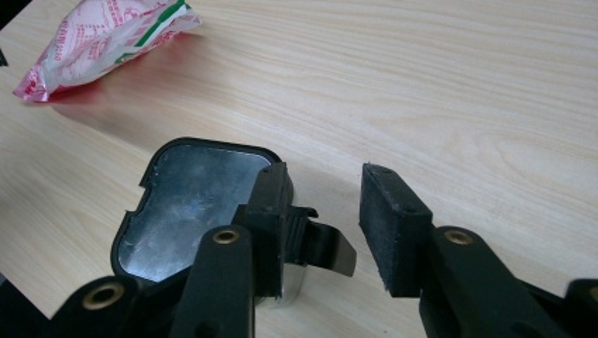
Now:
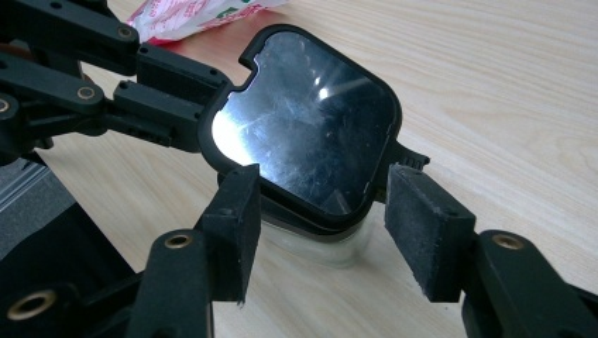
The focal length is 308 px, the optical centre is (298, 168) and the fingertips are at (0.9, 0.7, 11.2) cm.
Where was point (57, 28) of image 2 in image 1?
out of view
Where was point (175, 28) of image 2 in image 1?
[82, 74]
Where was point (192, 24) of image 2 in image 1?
[96, 69]
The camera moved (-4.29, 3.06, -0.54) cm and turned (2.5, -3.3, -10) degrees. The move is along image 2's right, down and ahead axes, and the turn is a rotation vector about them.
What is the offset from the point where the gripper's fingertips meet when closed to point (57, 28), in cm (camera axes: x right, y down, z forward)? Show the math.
Same point in image 1: out of view, so can't triangulate
Estimated depth ≈ 12.0 cm
Right of the camera = (x - centre x) × depth / focal length = (57 - 298) × 12.0 / 308 = -9.4 cm
Down from the camera = (y - centre y) × depth / focal length = (28 - 168) × 12.0 / 308 = -5.5 cm
Offset = (right, down, depth) - fingertips = (-9.4, -5.5, 12.0) - (0.9, 0.7, 11.2) = (-10.3, -6.2, 0.8) cm
Between the fingers? no
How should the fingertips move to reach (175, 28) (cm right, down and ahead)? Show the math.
Same point in image 1: (82, 74)
Lens distortion: small
Without the rotation = (82, 74) rotated by (-2.5, 3.3, 10) degrees = (127, 59)
Shift in x = 127 - 175 = -48 px
Pixels from centre = 127 - 298 = -171 px
Depth = (focal length × move right - pixels from centre × move ahead) / shift = (308 × (-4.29) - (-171) × (-0.54)) / (-48) = (-1321.32 - 92.34) / (-48) = -1413.66 / (-48) = 29.5 cm
Right of the camera ≈ -11.9 cm
Down from the camera ≈ -13.5 cm
Offset = (right, down, depth) - fingertips = (-11.9, -13.5, 29.5) - (0.9, 0.7, 11.2) = (-12.8, -14.2, 18.3) cm
Between the fingers? no
